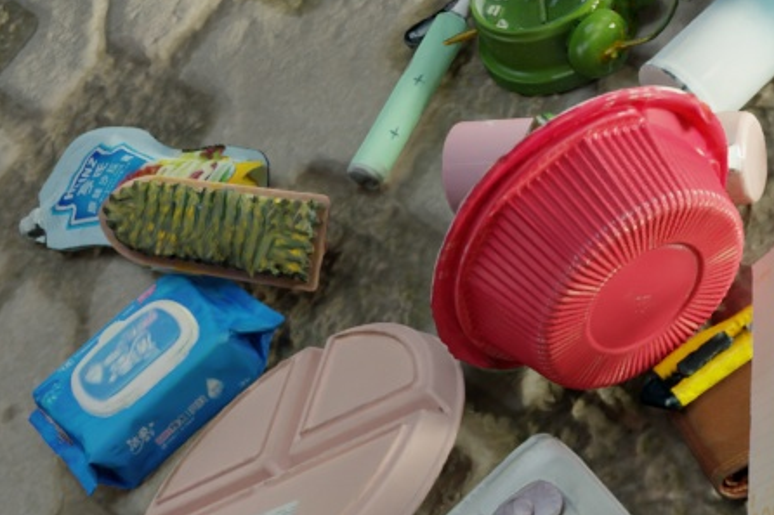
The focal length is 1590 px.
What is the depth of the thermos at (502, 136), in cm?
98.4
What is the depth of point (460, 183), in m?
0.898
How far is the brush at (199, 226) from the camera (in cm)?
103.2
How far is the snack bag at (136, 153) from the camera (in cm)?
113.9
